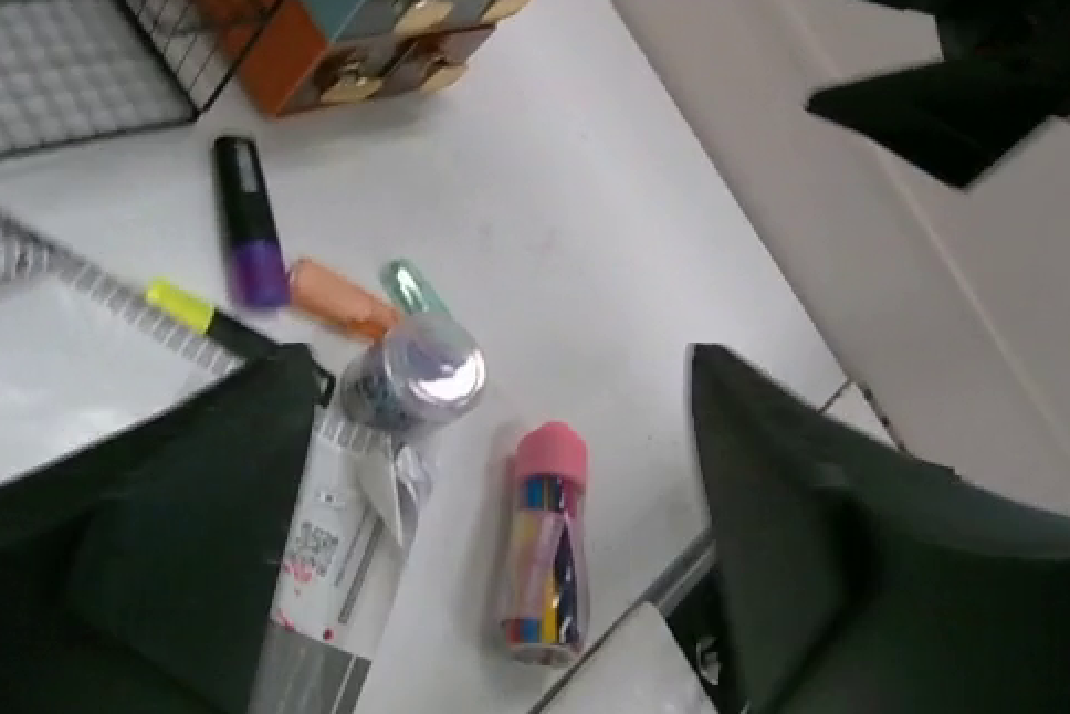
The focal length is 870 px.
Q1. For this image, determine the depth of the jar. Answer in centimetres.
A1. 43.7 cm

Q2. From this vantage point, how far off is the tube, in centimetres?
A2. 44.7 cm

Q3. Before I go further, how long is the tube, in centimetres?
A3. 12.4 cm

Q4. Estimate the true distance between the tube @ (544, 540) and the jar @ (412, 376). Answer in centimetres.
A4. 11.0 cm

